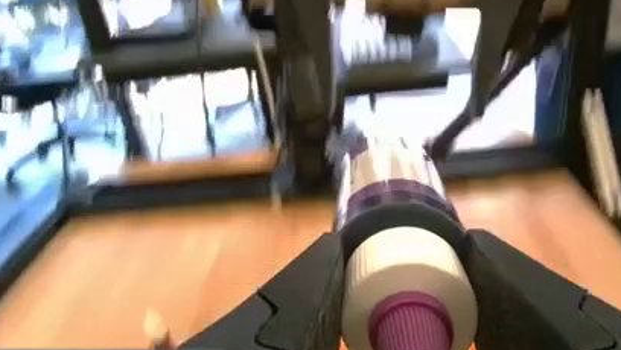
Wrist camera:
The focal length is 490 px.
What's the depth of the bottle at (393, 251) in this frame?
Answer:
Approximately 9.4 cm
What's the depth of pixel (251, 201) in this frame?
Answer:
Approximately 71.6 cm
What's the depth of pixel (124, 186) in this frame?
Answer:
Approximately 77.3 cm
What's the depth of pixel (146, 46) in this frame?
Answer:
Approximately 101.5 cm
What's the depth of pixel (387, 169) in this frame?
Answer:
Approximately 12.7 cm
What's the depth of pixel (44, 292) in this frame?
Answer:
Approximately 60.0 cm
